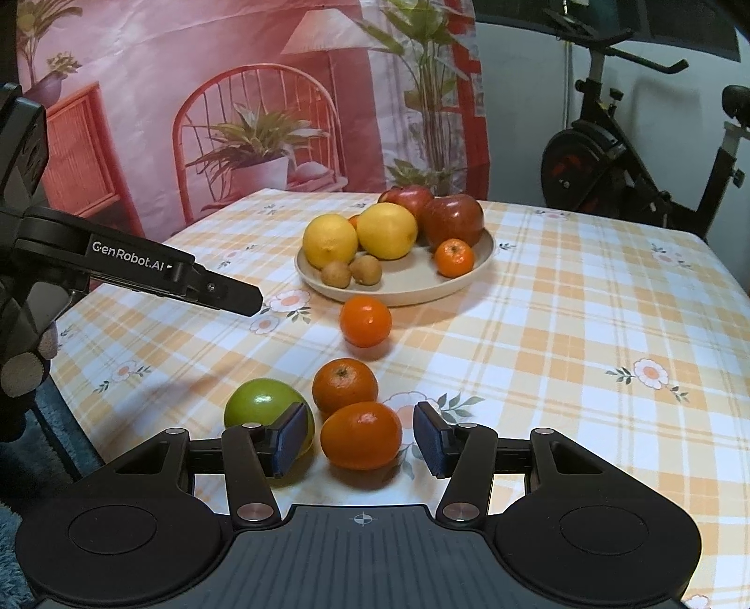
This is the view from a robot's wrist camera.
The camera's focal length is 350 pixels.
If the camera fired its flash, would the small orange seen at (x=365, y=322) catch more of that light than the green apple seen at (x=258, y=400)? no
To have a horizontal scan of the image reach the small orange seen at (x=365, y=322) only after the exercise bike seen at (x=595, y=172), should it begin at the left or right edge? right
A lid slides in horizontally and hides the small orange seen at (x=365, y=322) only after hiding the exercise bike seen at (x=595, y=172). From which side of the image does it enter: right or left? right
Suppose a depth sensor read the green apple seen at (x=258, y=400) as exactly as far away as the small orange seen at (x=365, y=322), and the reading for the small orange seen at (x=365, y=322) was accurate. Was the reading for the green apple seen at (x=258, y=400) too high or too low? too high
